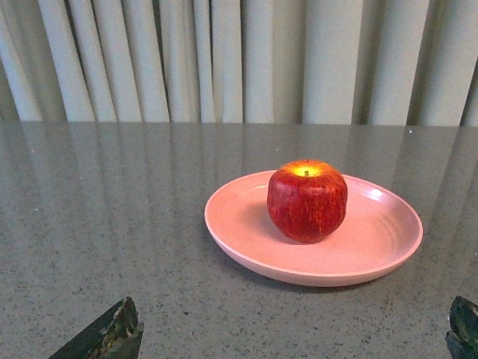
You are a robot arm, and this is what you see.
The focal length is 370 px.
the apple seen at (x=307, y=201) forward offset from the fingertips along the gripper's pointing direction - 19.4 centimetres
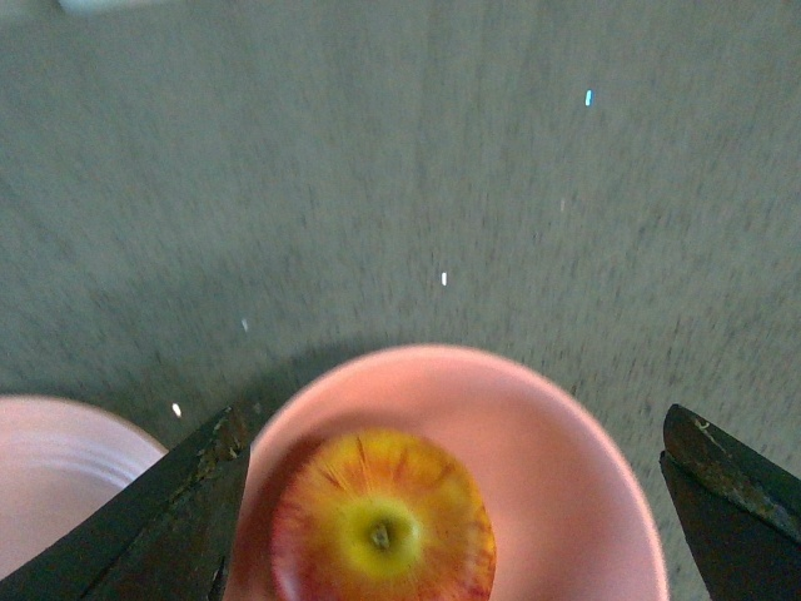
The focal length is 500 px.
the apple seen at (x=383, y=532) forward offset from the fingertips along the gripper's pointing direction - 1.2 centimetres
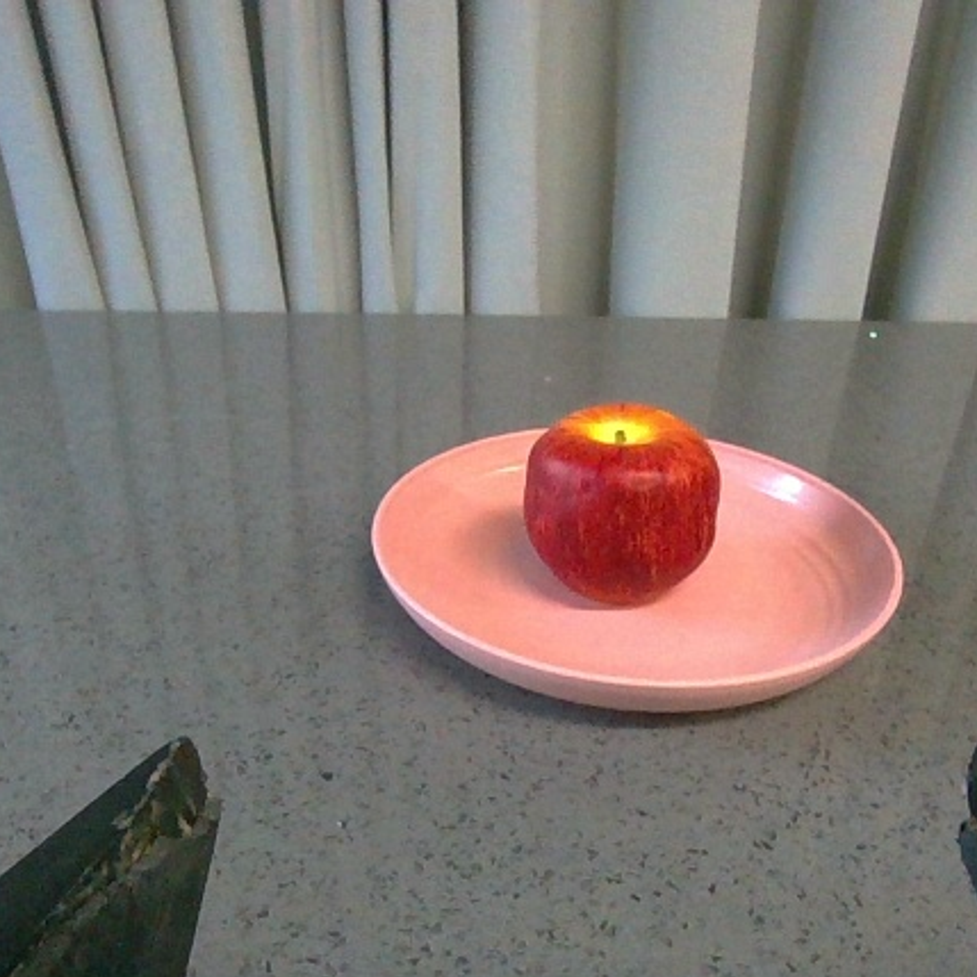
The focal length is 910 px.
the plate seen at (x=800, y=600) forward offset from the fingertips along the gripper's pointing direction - 21.2 centimetres
